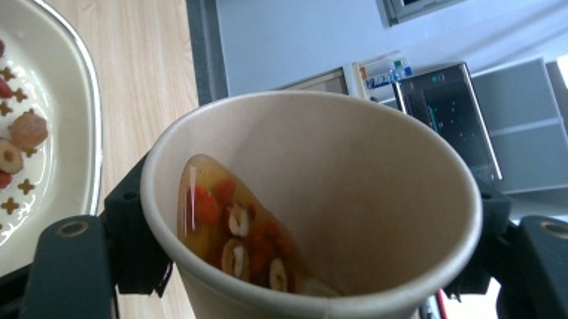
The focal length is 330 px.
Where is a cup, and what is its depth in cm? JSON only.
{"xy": [357, 176], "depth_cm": 10.7}
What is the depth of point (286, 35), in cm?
156.1
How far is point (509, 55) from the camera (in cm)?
163.1
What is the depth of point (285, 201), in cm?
12.1
